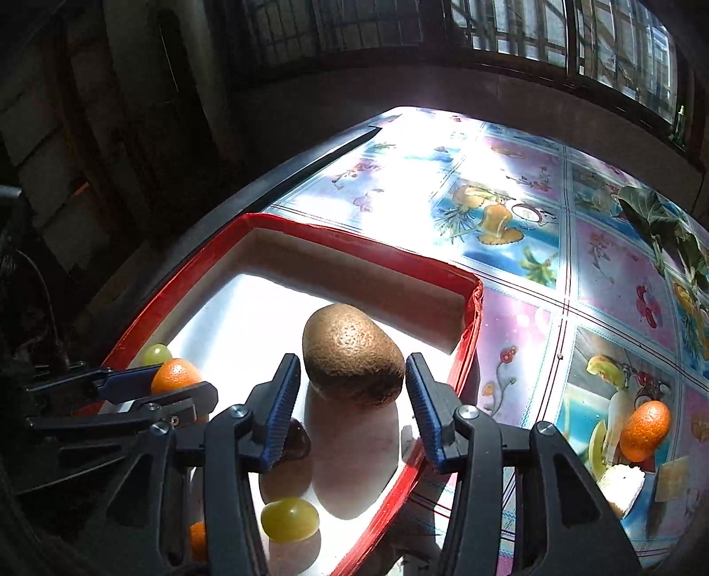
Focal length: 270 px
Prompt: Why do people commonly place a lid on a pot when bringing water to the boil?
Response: A lid traps heat, so the water boils sooner.

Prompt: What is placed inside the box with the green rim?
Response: The rim is red; it holds fruit.

Prompt: Find the distance between the spot at <562, 389> and the spot at <479, 394>. (Unit: cm)
Response: 6cm

Prompt: If you measured from the camera, would the spot at <407, 139> or the spot at <562, 389> be closer?
Response: the spot at <562, 389>

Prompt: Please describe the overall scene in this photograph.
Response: A dark gripper is positioned around a brown, rounded item above a white-bottomed box with a red rim, which also holds small green and orange fruits. The box rests on a table with a colourful patterned covering, where another orange fruit and some green leaves are visible. Sunlight falls across the table, and barred windows can be seen in the background.

Prompt: Work out how far the tray at <470, 336> is from the camera's viewpoint. (Unit: cm)
Response: 12cm

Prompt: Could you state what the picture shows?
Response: The picture shows a black gripper around a brown, rounded item over an open box of small fruits on a brightly patterned tablecloth.

Prompt: How far is it from the kiwi at <352, 355> over to the tray at <470, 336>, in cm?
Response: 6cm

